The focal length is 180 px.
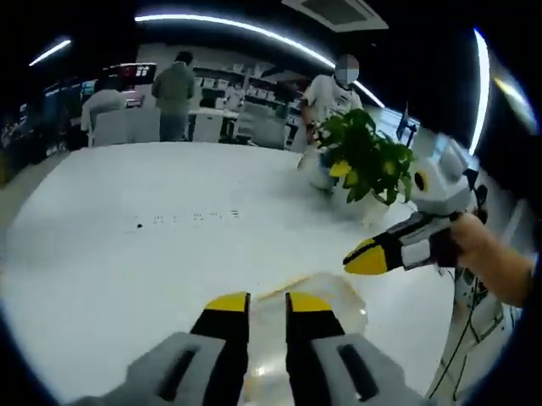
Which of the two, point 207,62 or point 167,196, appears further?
point 207,62

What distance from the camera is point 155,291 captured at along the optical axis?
20.0 centimetres

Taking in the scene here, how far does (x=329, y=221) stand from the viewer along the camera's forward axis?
511 millimetres

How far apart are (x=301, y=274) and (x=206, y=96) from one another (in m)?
5.337

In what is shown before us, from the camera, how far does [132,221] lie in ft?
0.957

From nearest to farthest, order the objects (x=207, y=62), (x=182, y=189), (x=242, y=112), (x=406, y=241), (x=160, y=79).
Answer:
(x=406, y=241) < (x=182, y=189) < (x=160, y=79) < (x=242, y=112) < (x=207, y=62)

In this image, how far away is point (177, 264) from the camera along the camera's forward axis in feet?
0.833

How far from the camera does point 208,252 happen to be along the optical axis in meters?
0.298

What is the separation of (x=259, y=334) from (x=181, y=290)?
12.7 cm

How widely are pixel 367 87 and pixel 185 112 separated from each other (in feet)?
15.074

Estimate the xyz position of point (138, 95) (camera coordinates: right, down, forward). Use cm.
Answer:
(-219.5, -192.7, 192.9)

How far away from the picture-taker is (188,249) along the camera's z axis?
288mm

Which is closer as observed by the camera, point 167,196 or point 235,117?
point 167,196

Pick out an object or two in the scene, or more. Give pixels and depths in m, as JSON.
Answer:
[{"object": "white table", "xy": [152, 228], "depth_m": 0.297}]

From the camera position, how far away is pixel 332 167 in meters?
0.448

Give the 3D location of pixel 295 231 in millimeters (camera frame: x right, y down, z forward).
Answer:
(65, 52, 423)

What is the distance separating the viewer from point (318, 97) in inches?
46.68

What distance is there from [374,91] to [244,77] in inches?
151.50
